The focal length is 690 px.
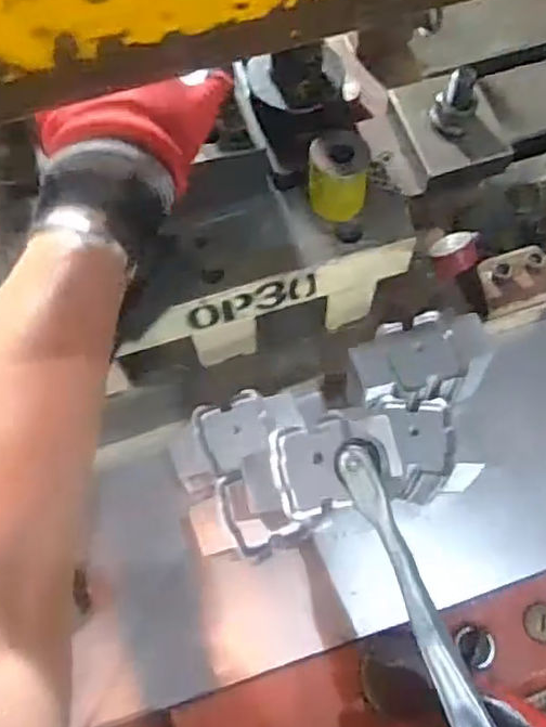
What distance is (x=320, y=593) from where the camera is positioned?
53.7 cm

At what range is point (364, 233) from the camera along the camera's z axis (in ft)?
1.637

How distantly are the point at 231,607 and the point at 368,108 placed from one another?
47.5cm

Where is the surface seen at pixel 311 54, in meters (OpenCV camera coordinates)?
(0.027, -0.218, 0.497)

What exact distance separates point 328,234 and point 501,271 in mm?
156

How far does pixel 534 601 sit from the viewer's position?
522 millimetres

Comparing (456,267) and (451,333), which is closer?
(451,333)

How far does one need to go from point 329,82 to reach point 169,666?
0.448 metres

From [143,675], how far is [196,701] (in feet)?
0.144

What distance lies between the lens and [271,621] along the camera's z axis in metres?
0.531

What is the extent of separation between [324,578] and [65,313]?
325 mm

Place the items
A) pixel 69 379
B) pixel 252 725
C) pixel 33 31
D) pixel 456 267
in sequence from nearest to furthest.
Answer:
pixel 33 31 < pixel 69 379 < pixel 252 725 < pixel 456 267

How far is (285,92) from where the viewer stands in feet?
1.667

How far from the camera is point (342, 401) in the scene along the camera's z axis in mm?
594

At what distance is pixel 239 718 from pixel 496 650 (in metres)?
0.202

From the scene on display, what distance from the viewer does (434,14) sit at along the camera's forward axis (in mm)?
690

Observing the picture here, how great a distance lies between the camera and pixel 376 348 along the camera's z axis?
1.673 feet

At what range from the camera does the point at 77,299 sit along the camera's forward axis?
1.066 feet

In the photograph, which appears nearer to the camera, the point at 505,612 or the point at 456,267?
the point at 505,612

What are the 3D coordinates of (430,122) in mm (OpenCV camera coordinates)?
(138, -210, 611)

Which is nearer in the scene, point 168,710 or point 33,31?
point 33,31

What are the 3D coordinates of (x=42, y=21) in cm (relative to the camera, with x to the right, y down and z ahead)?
(-4.4, -6.5, 13.5)

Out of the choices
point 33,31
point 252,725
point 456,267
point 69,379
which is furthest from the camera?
point 456,267
